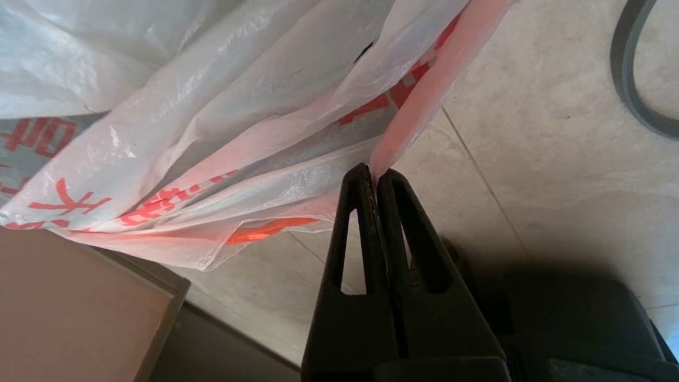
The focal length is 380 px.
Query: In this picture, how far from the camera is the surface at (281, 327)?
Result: roughly 0.859 m
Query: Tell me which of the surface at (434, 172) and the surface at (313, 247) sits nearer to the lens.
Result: the surface at (434, 172)
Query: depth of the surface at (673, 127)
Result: roughly 0.388 m
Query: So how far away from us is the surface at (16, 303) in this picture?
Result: roughly 0.547 m
